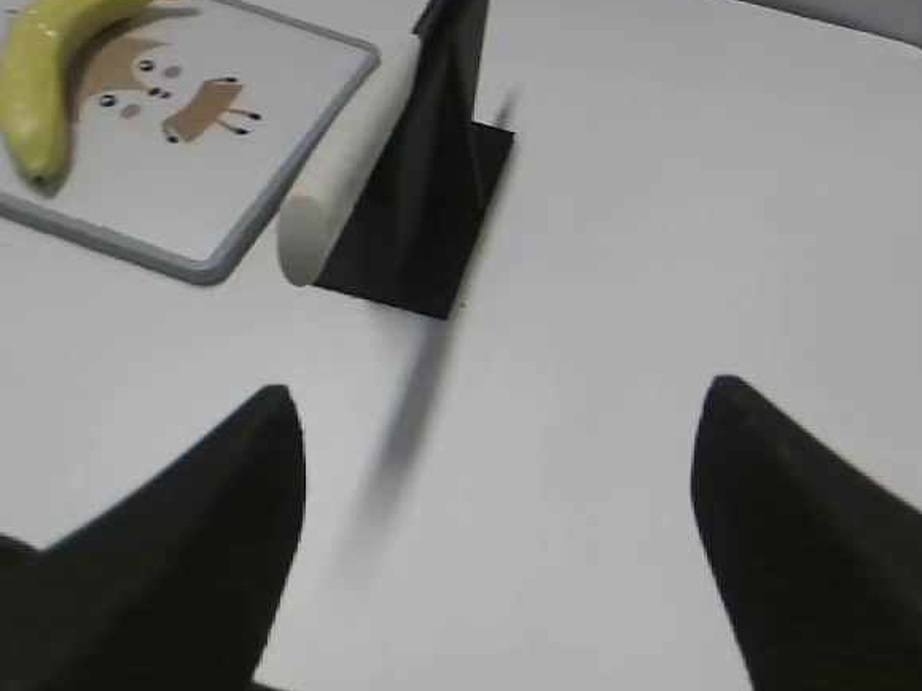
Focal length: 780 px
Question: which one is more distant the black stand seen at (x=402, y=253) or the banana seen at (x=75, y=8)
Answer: I'd go with the banana.

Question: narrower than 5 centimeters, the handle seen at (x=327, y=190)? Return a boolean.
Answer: True

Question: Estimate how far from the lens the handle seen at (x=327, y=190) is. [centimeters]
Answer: The camera is 26.2 centimeters from the handle seen at (x=327, y=190).

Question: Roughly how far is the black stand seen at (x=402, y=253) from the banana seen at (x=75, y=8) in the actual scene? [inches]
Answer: roughly 10.6 inches

